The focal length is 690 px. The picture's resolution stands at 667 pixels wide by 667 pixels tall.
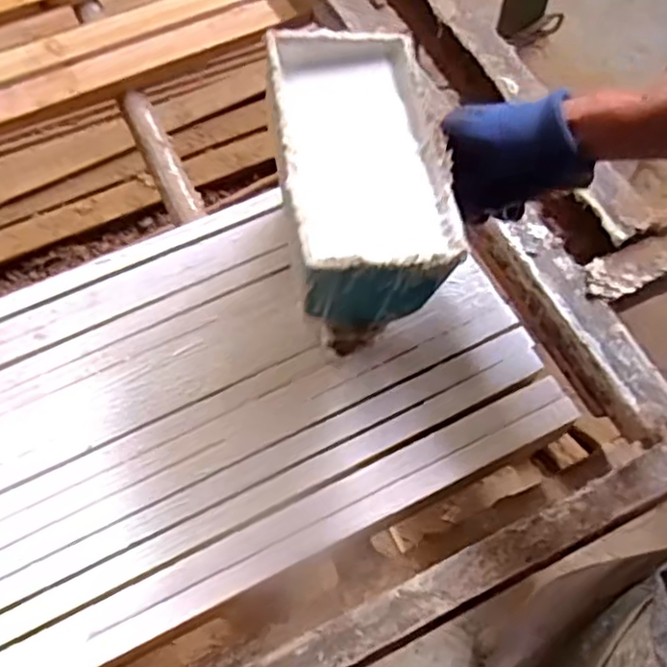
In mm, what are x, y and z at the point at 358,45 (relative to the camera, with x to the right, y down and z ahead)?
(17, -199, 473)

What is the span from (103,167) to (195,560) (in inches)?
56.55

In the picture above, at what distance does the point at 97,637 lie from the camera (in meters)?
0.442

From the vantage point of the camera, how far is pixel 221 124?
5.665 ft

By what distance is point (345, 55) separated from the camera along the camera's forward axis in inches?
18.73

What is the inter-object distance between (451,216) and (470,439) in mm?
173

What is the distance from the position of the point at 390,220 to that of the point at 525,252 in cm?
19.9

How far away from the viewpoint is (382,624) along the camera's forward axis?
0.460m

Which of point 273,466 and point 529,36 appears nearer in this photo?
point 273,466

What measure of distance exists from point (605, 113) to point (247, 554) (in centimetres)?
37.0

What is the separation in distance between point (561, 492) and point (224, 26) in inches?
24.03

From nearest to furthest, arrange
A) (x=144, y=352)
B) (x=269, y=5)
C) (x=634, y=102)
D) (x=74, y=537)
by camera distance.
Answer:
(x=634, y=102) < (x=74, y=537) < (x=144, y=352) < (x=269, y=5)

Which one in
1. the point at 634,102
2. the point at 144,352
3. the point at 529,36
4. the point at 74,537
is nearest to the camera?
the point at 634,102

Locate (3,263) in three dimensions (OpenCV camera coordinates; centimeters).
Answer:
(-78.5, -16.6, 163.0)

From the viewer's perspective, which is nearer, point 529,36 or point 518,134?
point 518,134

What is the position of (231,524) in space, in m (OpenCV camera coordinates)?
(-0.071, 0.133, 0.479)

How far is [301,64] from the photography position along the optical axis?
18.74 inches

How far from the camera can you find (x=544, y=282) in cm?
55.4

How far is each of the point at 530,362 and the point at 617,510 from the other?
0.405ft

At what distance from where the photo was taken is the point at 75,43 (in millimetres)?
764

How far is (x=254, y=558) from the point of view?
1.544 ft

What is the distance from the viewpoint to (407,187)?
43.1 cm

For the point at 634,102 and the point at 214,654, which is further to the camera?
the point at 214,654
